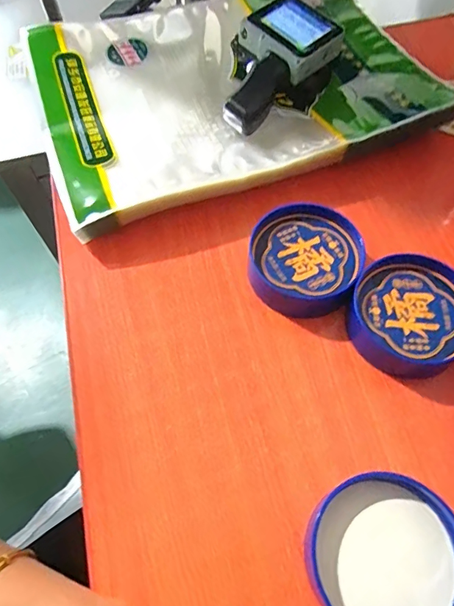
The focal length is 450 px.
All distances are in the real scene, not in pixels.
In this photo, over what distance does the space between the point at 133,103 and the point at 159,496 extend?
37.9 centimetres

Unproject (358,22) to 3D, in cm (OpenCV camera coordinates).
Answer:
(15.4, -32.8, 52.8)

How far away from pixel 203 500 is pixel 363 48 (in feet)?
1.621

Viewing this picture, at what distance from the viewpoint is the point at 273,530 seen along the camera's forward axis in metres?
0.304

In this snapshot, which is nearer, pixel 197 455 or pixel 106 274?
pixel 197 455

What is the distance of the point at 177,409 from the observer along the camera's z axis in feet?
1.119

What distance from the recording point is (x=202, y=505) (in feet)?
1.018

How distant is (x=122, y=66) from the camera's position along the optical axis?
500 mm

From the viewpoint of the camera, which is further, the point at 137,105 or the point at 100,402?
the point at 137,105

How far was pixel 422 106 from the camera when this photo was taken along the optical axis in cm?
42.7

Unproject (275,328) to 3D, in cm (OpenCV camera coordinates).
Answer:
(3.9, 2.1, 37.1)

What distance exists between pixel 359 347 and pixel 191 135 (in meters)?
0.257

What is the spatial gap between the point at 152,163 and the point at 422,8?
0.581 metres

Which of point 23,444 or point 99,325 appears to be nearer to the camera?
point 99,325

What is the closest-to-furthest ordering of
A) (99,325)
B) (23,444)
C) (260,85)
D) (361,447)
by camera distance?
1. (361,447)
2. (99,325)
3. (260,85)
4. (23,444)

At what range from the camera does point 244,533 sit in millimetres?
303

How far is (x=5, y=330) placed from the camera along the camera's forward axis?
1241 mm

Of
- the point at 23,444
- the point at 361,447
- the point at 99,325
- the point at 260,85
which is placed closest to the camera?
the point at 361,447

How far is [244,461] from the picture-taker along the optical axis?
1.060 feet

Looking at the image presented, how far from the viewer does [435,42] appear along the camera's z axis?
0.568 metres

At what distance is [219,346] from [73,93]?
1.031ft

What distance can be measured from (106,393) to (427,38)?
0.576 metres

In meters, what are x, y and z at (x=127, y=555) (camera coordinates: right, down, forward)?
(-0.064, 0.164, 0.296)
